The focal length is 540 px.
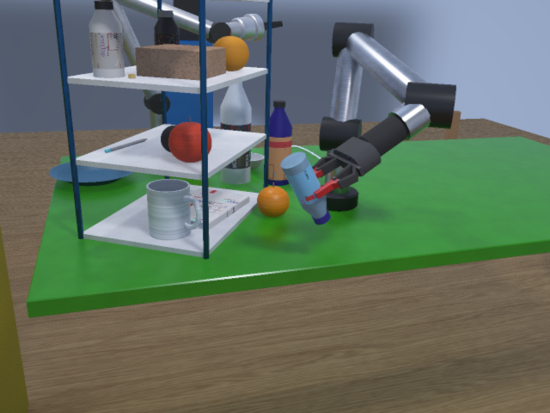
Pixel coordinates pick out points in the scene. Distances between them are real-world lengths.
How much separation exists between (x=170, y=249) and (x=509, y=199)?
0.837 m

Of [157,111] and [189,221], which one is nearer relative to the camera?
[189,221]

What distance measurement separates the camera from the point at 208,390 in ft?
6.149

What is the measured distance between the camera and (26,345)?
2.095 meters

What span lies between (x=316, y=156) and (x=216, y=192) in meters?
0.492

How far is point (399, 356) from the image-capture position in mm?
2081

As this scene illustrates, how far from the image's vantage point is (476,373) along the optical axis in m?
1.991

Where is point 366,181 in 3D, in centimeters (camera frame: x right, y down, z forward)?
(24.0, -6.4, 140.3)

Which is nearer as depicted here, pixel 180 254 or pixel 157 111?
pixel 180 254

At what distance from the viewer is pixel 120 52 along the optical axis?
3.037ft

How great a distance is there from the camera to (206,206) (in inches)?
35.98

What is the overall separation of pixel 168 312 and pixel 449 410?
47.36 inches

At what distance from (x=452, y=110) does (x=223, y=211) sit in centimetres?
48.7

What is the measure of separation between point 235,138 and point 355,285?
162.1 cm

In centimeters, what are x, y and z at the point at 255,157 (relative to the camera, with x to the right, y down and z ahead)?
(-5.4, -13.7, 151.6)

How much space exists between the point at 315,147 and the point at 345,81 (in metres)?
0.589

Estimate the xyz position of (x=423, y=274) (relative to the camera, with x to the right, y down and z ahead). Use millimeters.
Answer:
(763, 347, 2748)

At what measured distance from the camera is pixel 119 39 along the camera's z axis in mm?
917

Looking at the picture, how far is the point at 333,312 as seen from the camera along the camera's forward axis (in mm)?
2373

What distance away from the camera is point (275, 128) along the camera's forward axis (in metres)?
1.301
